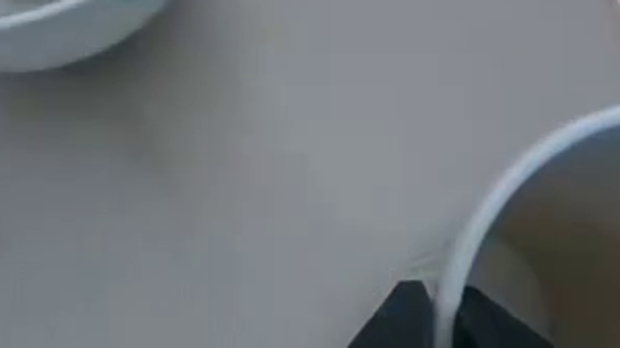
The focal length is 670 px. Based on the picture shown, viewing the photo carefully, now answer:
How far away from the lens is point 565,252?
17.0 cm

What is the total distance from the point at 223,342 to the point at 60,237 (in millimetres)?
74

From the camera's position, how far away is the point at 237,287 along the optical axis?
0.840ft

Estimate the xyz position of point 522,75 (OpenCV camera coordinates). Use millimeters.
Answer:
(93, -43, 290)

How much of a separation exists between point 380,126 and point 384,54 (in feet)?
0.115

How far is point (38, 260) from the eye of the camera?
0.857ft

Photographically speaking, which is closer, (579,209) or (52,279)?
(579,209)

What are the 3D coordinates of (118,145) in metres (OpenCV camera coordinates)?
(-0.075, -0.011, 0.279)

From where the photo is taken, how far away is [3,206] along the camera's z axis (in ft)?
0.884

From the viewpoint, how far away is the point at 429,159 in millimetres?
275

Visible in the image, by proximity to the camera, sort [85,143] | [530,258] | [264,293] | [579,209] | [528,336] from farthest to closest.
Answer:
[85,143] → [264,293] → [530,258] → [579,209] → [528,336]

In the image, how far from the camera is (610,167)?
0.129 metres

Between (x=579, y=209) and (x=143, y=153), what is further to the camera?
(x=143, y=153)

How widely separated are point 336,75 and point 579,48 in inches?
4.35

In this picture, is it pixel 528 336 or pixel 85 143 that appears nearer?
pixel 528 336

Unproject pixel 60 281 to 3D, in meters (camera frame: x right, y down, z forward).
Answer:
(-0.091, 0.040, 0.258)

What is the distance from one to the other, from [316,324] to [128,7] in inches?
5.09

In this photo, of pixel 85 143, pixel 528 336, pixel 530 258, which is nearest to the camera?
pixel 528 336

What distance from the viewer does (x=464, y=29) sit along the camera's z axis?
0.299 m

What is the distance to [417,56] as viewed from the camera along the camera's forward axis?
0.294 meters

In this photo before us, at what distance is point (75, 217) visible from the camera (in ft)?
0.878

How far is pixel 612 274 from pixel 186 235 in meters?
0.160

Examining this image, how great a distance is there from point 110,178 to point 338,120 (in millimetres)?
94
